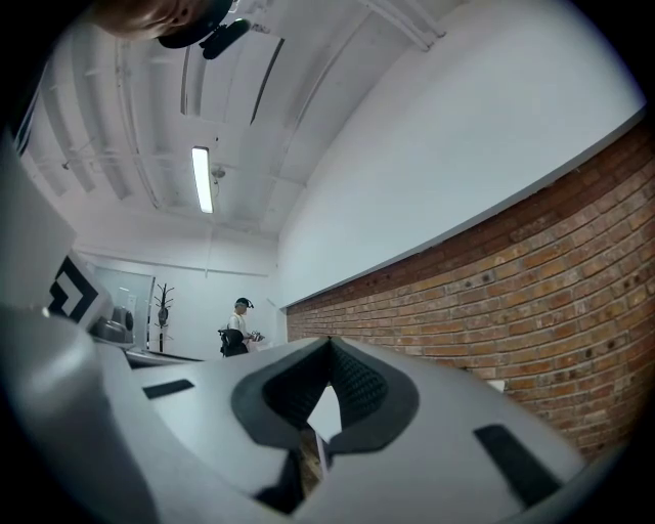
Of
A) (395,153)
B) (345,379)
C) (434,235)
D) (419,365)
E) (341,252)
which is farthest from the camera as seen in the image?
(341,252)

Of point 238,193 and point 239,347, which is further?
point 238,193

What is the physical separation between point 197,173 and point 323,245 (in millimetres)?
2012

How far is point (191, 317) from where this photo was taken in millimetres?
2255

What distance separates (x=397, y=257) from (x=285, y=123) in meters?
2.03

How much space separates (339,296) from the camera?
57.02 inches

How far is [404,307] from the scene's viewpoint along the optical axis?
841 mm

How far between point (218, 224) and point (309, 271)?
2.88m

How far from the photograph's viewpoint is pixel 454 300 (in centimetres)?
60.3

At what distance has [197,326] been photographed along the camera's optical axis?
7.372ft

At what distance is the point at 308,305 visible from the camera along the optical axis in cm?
206.1

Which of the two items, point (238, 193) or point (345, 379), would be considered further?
point (238, 193)

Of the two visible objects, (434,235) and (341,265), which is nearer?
(434,235)

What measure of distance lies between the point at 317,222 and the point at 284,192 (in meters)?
1.23

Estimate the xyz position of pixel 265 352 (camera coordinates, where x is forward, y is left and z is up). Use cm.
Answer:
(7.9, 3.7, -5.4)

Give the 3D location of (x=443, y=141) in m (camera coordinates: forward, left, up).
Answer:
(0.542, -0.560, 0.586)

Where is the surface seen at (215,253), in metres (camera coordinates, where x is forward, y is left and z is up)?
(2.857, 2.422, 0.165)

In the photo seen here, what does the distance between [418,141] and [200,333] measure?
3.88 meters

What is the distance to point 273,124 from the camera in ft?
4.85

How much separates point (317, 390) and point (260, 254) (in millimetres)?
3598

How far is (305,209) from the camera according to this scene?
2169 mm

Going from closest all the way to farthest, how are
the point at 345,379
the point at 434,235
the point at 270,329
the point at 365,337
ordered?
1. the point at 345,379
2. the point at 434,235
3. the point at 365,337
4. the point at 270,329

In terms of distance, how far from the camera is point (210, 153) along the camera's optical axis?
165.0 centimetres
